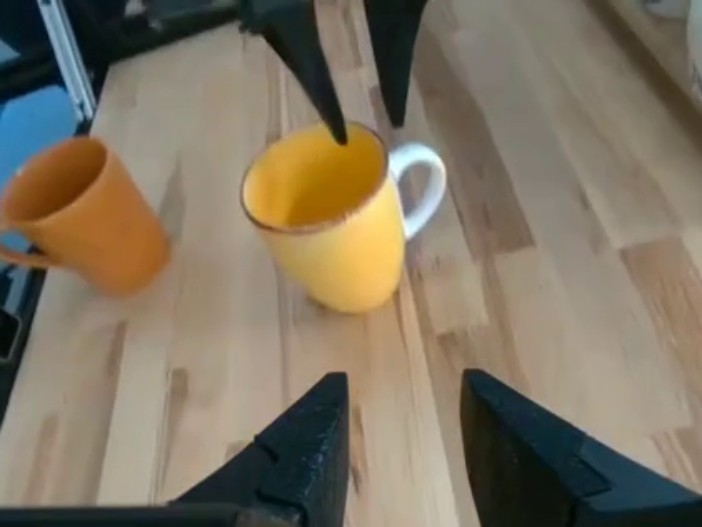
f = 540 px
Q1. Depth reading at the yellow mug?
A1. About 34.9 cm.

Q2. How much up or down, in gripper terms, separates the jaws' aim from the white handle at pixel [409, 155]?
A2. Up 2.4 cm.

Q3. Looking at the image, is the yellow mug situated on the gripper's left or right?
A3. Left.

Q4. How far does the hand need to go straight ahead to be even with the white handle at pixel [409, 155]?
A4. About 23.0 cm.

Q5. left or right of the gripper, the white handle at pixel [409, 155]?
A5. Right.

